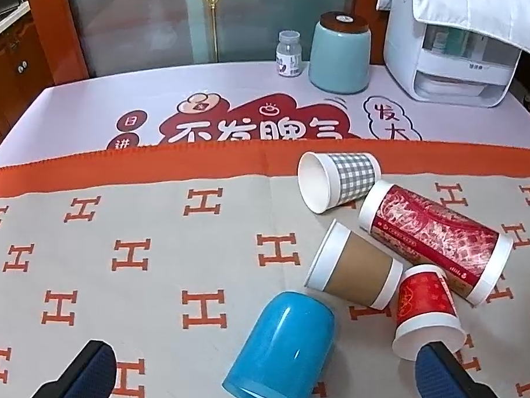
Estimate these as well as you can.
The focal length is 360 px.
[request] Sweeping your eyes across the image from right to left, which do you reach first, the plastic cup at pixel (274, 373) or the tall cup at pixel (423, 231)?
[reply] The tall cup.
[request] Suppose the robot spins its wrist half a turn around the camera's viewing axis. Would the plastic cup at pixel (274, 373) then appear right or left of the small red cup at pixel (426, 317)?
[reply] Right.
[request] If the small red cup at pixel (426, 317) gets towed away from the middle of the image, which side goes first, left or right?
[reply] Right.
